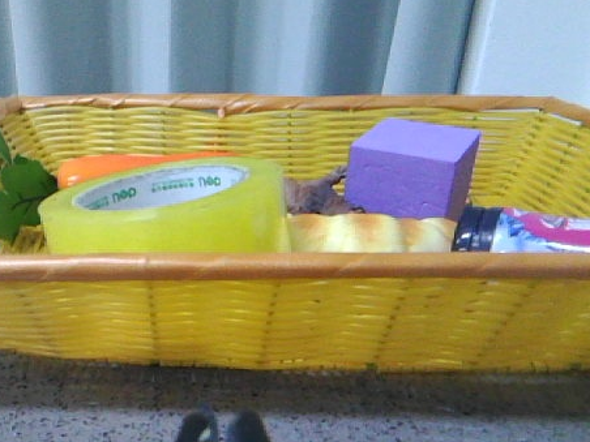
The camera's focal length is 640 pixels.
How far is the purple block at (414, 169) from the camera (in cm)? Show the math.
Actual size ≈ 7.4 cm
Endpoints: (348, 158), (472, 179)
Size in the image = √((472 - 348)² + (179 - 158)²) = 126 px
Depth = focal length × actual size / size in the image = 640 × 7.4 / 126 = 37.6 cm
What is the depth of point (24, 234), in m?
0.368
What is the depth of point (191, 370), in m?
0.276
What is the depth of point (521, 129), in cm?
45.3
